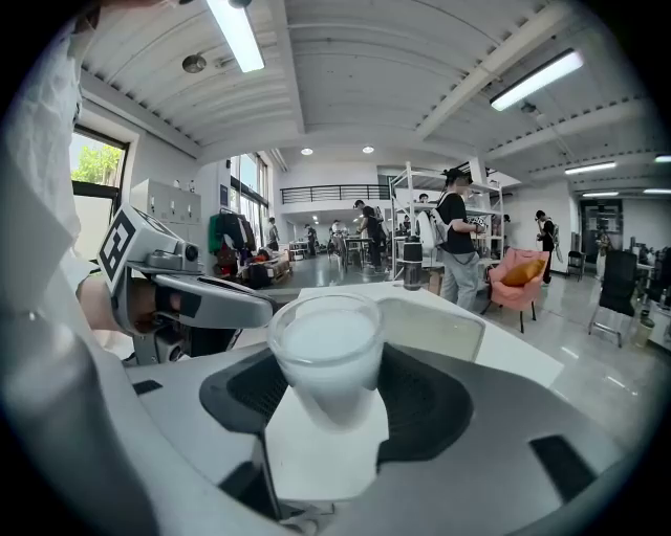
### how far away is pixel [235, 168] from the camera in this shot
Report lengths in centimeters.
about 379.0 centimeters

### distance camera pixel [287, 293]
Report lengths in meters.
about 2.486 meters

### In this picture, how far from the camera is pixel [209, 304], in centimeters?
about 10.4 centimeters

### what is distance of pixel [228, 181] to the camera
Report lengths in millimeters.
about 3079 millimeters

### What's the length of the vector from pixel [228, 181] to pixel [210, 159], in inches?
about 42.4 inches

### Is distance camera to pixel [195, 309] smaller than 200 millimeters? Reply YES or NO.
YES

